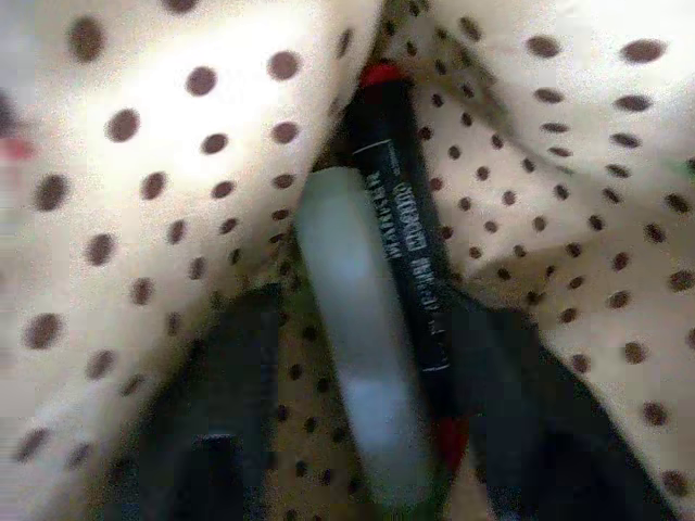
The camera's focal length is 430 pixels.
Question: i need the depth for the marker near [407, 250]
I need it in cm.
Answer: 11.1 cm

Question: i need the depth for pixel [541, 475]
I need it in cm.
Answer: 6.4 cm

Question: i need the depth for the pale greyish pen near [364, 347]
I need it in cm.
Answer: 10.4 cm

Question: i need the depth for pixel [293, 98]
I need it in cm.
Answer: 6.9 cm

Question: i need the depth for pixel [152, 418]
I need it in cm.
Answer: 6.3 cm

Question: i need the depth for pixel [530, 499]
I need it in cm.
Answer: 6.5 cm

